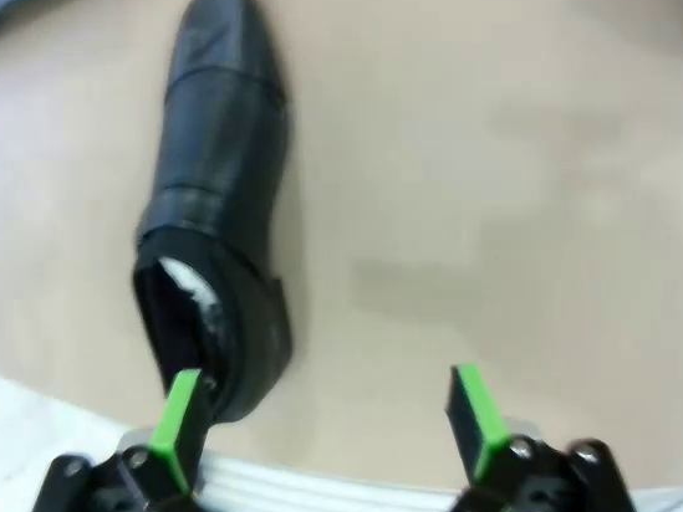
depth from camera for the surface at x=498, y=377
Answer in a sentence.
The camera sees the surface at x=498, y=377 at a depth of 27.5 centimeters.
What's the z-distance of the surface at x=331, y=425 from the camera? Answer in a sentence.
From the lens, the surface at x=331, y=425 is about 32.0 centimeters away.
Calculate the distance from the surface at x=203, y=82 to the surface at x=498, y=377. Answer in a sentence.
distance from the surface at x=203, y=82 to the surface at x=498, y=377 is roughly 25.6 centimeters
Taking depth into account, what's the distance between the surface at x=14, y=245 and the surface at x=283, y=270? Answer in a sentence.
The surface at x=283, y=270 lies at a distance from the surface at x=14, y=245 of about 32.4 centimeters.
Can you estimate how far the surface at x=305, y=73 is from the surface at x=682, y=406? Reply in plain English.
Straight-line distance, the surface at x=682, y=406 to the surface at x=305, y=73: 34.3 centimeters.
